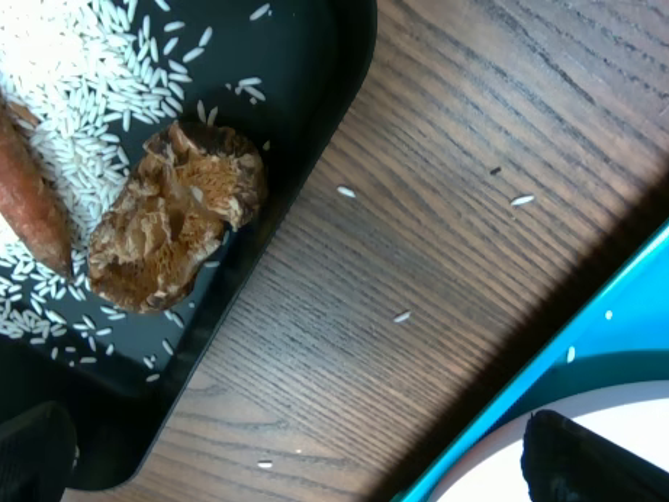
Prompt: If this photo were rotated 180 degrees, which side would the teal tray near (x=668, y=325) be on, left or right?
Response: Left.

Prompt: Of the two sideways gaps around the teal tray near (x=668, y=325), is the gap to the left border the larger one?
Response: Yes.

